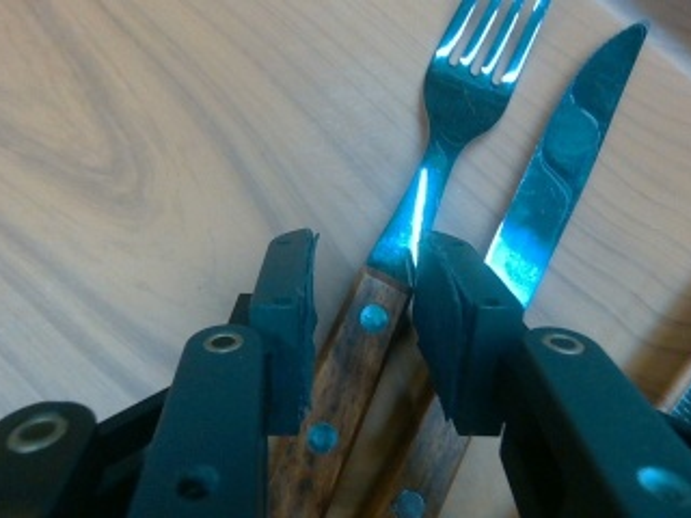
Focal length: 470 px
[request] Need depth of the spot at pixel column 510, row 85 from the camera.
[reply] 5.1 inches
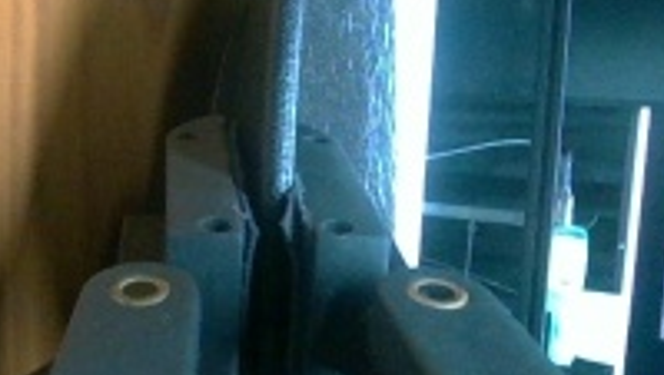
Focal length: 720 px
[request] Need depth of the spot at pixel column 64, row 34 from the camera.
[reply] 4.4 inches
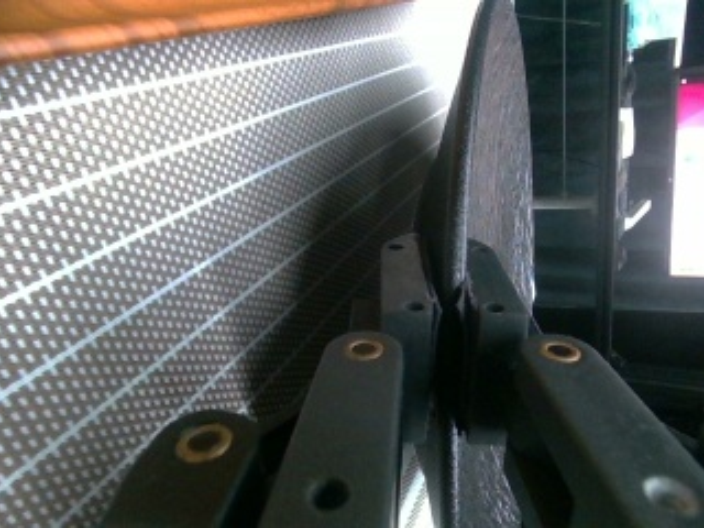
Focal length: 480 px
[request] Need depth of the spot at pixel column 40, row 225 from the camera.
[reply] 3.2 inches
